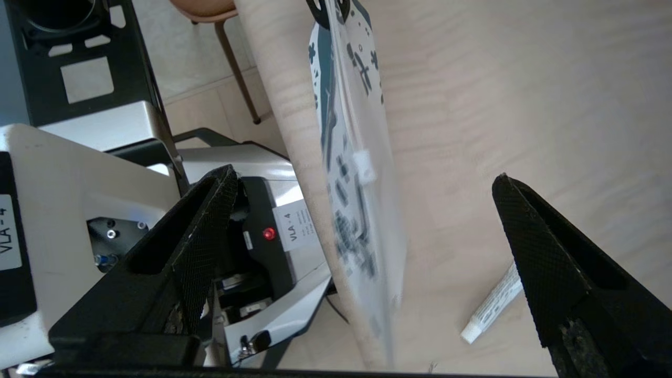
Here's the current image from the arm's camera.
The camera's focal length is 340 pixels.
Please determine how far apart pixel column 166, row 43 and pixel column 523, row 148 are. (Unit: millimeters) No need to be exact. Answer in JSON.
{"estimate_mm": 1227}
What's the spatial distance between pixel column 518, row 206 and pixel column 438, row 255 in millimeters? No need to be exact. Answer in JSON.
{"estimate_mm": 161}
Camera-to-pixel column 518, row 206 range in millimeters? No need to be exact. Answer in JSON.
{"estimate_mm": 101}
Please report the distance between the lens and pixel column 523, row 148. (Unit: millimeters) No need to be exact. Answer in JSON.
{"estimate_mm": 265}
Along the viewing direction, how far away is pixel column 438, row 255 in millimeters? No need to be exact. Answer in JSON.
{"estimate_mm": 253}
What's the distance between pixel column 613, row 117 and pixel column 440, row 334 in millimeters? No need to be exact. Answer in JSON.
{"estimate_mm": 221}
